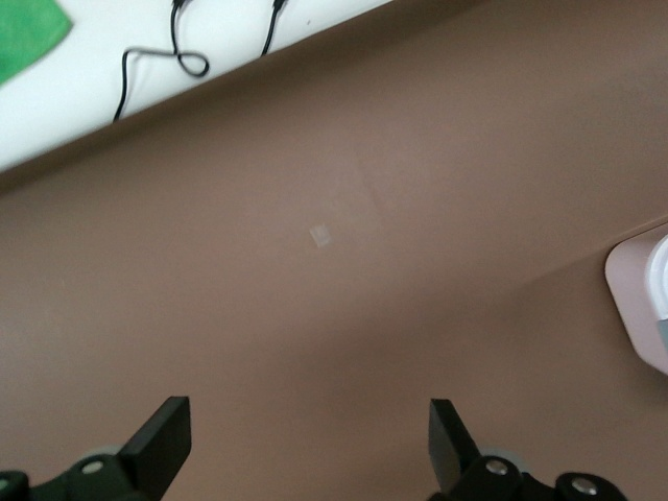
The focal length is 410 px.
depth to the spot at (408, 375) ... 56.3 centimeters
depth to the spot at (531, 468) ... 56.0 centimeters
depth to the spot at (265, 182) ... 55.8 centimeters
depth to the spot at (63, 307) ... 57.9 centimeters
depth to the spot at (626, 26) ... 52.3 centimeters
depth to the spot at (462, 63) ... 54.0 centimeters
